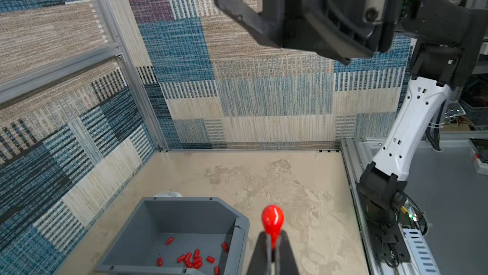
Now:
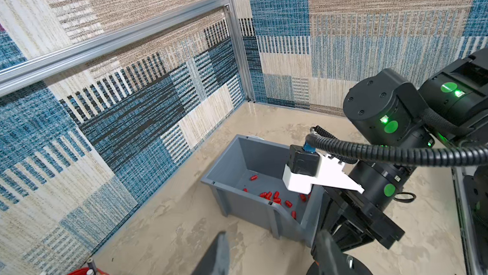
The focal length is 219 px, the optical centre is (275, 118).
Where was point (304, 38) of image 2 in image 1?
[209, 82]
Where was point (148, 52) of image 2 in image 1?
[5, 121]
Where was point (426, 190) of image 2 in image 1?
[331, 205]
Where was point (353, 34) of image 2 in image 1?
[254, 75]
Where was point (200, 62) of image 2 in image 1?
[90, 120]
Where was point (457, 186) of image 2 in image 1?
[353, 193]
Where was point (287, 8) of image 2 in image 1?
[188, 56]
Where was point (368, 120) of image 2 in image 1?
moved
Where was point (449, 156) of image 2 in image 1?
moved
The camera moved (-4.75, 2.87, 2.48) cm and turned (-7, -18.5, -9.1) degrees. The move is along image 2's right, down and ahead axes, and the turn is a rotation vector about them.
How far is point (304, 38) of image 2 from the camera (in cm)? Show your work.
Same point in image 1: (209, 82)
Lens distortion: small, but non-square pixels can throw off triangulation
Estimated depth ≈ 73.3 cm
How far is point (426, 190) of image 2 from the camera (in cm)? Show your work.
Same point in image 1: (331, 205)
Lens distortion: small, but non-square pixels can throw off triangulation
Estimated depth ≈ 50.3 cm
